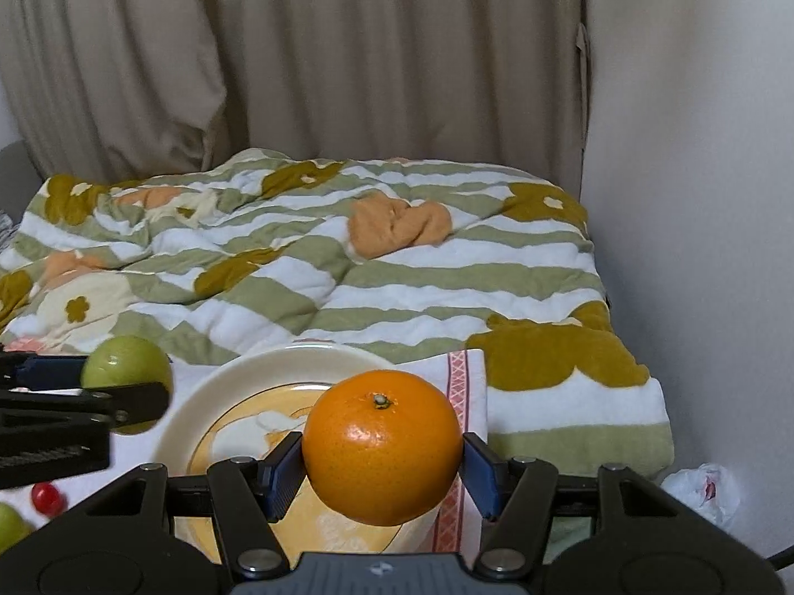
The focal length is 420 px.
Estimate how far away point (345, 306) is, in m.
0.708
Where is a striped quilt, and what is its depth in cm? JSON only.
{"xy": [227, 261], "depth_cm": 78.1}
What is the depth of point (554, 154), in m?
1.152
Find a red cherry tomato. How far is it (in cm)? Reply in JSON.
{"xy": [48, 500], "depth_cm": 23.4}
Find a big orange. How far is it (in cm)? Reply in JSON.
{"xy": [381, 437], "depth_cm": 11.3}
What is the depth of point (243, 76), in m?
1.068
